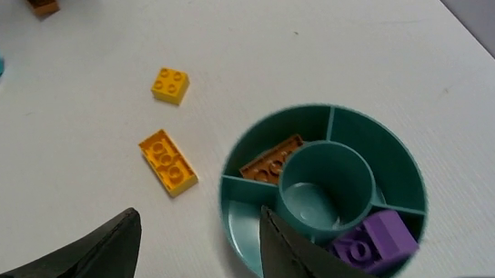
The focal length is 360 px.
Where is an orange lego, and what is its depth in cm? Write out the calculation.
Pixel: (166, 159)
Edge pixels: (150, 136), (185, 189)
Size in pixels = √((185 - 150)² + (189 - 136)²) = 64 px
Physical size ≈ 6.8 cm
Distance from the camera = focal length · physical size / size in pixels = 360 · 6.8 / 64 = 38.2 cm
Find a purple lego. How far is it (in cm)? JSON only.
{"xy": [380, 243], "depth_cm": 23.9}
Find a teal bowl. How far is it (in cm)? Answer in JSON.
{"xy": [352, 172], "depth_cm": 25.7}
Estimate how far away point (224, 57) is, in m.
0.417
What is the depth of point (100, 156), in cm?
39.2
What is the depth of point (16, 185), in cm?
39.0
